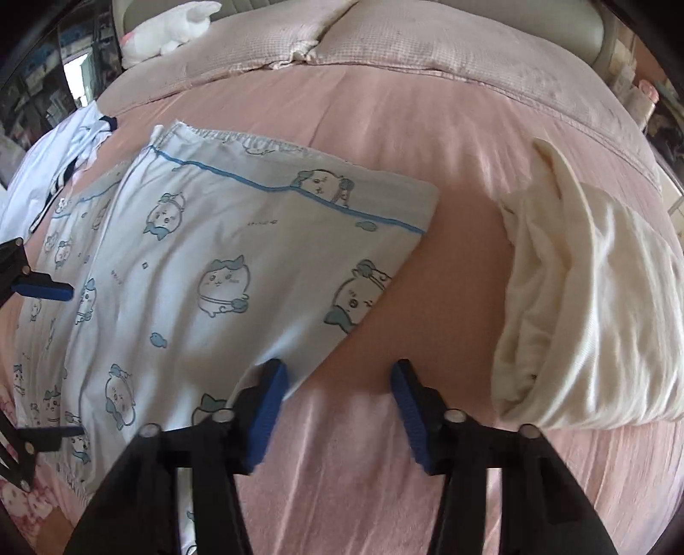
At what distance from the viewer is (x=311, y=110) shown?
0.26 metres

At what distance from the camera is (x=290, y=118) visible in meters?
0.25

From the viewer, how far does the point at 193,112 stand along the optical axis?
0.29 m

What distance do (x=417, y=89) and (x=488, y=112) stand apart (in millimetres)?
103

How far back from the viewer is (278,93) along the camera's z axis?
0.28m

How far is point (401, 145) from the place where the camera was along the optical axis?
227 mm

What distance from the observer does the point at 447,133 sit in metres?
0.23

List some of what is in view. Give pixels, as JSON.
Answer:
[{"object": "white plush toy", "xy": [171, 29]}, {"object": "pink bed cover", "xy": [428, 170]}, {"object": "folded cream garment", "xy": [598, 320]}]

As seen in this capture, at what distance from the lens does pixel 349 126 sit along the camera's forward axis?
24.1 centimetres

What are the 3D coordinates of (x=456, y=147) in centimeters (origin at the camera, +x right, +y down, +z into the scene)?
(11.9, -15.4, 22.4)

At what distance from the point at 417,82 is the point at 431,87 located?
0.88 inches

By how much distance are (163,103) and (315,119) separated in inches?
15.71

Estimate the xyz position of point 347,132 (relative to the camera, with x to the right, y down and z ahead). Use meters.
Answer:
(0.006, -0.169, 0.237)

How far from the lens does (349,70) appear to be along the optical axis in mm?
292
